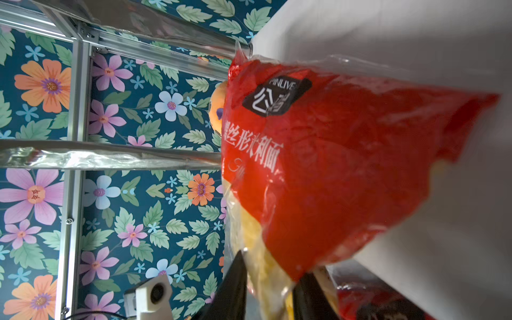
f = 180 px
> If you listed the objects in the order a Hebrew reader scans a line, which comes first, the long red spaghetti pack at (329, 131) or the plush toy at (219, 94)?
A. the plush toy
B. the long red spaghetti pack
B. the long red spaghetti pack
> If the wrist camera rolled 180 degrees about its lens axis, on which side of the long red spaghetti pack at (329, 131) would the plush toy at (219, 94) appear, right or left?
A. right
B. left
A. right
